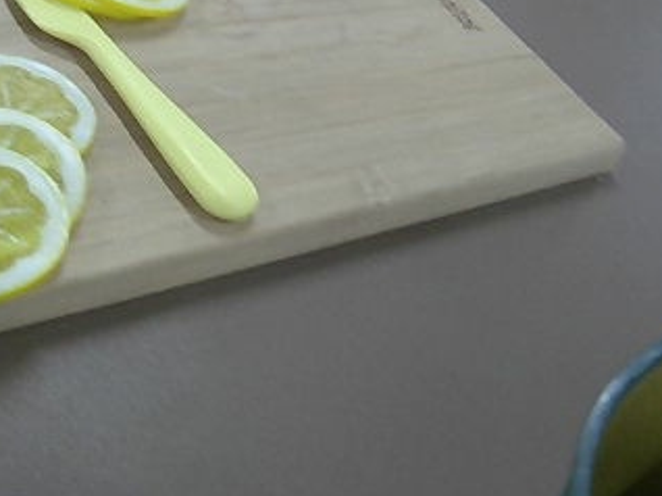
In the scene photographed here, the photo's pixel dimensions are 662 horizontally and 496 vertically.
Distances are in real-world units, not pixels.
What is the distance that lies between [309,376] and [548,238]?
136mm

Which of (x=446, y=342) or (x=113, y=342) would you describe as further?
(x=446, y=342)

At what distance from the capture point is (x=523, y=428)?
322 mm

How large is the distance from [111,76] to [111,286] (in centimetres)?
8.8

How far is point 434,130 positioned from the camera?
39.1 cm

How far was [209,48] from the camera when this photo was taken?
1.246 ft

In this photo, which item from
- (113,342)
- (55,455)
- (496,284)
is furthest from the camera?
(496,284)

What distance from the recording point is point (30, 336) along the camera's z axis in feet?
0.93

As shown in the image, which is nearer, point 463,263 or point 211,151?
point 211,151

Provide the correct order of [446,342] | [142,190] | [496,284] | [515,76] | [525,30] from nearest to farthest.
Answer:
[142,190]
[446,342]
[496,284]
[515,76]
[525,30]

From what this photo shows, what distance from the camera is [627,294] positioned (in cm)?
38.6

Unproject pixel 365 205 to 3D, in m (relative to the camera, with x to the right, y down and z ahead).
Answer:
(0.012, -0.015, 0.346)

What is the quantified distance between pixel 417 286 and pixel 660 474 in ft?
0.63

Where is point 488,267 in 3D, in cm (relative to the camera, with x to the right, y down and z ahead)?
(5.9, 0.7, 37.0)

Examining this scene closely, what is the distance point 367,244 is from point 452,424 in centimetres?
7.6

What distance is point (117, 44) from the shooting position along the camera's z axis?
1.183 feet

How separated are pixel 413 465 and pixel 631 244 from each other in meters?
0.17

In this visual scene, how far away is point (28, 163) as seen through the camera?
291 mm

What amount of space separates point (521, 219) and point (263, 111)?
0.12 meters

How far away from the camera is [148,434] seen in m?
0.27

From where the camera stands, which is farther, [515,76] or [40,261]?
[515,76]

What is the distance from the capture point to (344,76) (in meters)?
0.40

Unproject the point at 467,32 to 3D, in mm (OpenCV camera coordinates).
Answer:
(64, -102, 455)
